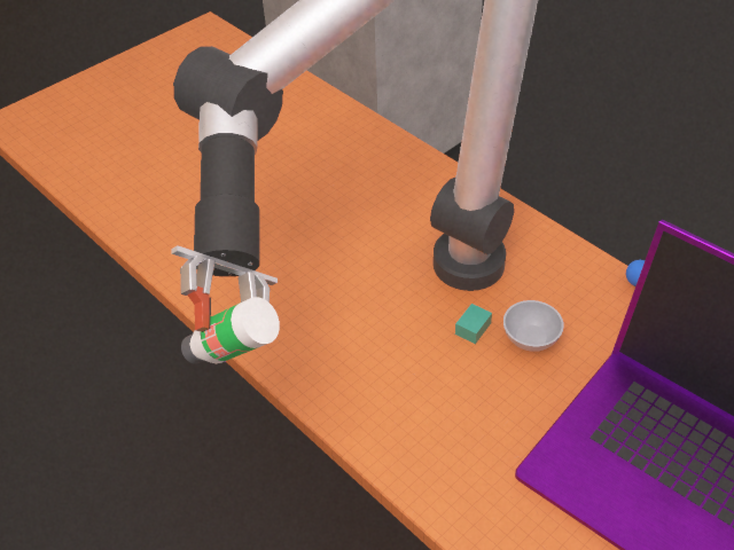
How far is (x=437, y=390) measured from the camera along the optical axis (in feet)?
3.824

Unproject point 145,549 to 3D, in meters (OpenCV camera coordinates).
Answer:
(-0.444, 0.551, 1.788)

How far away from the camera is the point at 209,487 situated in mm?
1877

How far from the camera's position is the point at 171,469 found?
191.1 centimetres

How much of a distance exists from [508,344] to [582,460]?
20.5 cm

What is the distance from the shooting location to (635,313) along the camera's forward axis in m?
1.126

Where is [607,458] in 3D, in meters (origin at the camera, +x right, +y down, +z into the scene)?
(0.294, 0.226, 1.071)

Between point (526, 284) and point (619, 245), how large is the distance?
1.124 meters

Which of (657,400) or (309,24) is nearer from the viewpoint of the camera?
(309,24)

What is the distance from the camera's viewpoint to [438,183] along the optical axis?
4.747ft

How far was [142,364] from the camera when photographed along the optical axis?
2108 millimetres

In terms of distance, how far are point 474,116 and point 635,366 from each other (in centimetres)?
39.5

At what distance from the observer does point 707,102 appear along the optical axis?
2.733m

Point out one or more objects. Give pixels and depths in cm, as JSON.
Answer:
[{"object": "block", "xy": [473, 323], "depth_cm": 121.1}, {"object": "bottle", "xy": [233, 332], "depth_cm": 83.3}, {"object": "laptop", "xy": [724, 414], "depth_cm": 110.3}, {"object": "bowl", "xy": [532, 324], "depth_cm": 123.0}]

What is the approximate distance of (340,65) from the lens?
2.287 m

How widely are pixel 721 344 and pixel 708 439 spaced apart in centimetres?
12.2
